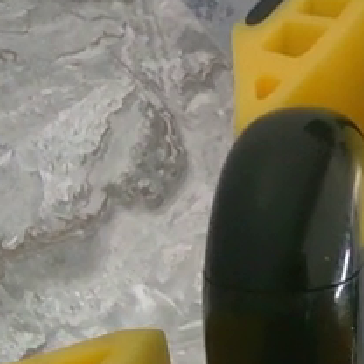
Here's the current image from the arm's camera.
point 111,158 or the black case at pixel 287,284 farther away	Point 111,158.
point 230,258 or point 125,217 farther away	Point 125,217.
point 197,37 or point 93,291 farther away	Point 197,37.
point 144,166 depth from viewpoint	55 centimeters.
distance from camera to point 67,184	50 centimeters.
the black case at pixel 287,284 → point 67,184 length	43 centimeters.
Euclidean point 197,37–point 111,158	21 centimeters.
